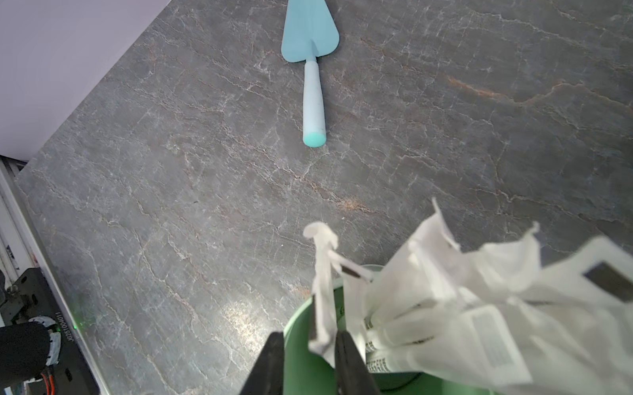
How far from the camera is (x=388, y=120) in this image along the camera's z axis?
30.1 centimetres

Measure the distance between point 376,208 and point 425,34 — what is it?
0.20 meters

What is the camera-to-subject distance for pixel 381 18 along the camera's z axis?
328mm

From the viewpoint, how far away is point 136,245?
335 millimetres

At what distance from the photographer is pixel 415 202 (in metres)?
0.28

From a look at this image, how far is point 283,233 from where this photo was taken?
29.9cm

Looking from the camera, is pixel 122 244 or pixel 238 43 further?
pixel 238 43

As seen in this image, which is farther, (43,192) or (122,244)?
(43,192)

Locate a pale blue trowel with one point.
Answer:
[311, 57]

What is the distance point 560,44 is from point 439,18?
122mm

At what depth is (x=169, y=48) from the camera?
390 mm

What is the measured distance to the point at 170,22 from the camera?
0.40 meters

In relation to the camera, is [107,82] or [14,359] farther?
[107,82]

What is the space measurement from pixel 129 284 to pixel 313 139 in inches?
11.20

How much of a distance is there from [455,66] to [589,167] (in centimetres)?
15.3

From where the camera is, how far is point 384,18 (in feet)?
1.07

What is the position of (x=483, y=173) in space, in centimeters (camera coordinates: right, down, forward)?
(16.5, -2.2, 27.2)

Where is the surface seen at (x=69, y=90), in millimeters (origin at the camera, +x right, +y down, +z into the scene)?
(-403, -163, 418)
